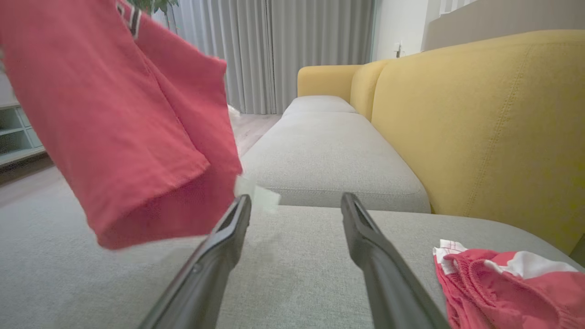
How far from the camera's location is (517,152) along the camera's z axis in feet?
1.343

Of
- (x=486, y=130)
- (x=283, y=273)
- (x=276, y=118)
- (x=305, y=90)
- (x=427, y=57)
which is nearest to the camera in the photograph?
(x=283, y=273)

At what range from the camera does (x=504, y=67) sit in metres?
0.401

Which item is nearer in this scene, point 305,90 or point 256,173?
point 256,173

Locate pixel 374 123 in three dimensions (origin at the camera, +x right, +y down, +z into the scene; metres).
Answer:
(0.487, -0.351, 1.328)

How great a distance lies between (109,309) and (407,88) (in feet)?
3.256

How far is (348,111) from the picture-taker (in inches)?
59.52

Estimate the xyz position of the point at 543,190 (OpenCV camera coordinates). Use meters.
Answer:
(0.502, 0.016, 0.426)

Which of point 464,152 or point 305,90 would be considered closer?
point 464,152

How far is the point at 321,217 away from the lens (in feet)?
1.253

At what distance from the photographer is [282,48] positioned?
324.5cm

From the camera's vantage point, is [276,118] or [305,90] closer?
[305,90]

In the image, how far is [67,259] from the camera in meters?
0.282

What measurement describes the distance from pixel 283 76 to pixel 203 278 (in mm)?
3716

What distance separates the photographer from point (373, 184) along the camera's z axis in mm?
548

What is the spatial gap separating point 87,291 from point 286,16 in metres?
3.737

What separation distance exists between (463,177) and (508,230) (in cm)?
16.0

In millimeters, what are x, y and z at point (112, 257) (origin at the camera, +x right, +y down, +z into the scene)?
(-232, 96, 284)

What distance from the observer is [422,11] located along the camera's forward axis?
1.446m

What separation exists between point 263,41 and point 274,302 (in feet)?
12.241

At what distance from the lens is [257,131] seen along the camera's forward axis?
8.352 feet

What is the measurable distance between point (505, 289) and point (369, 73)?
1598 mm

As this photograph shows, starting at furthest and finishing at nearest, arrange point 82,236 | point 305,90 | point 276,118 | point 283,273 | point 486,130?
point 276,118
point 305,90
point 486,130
point 82,236
point 283,273
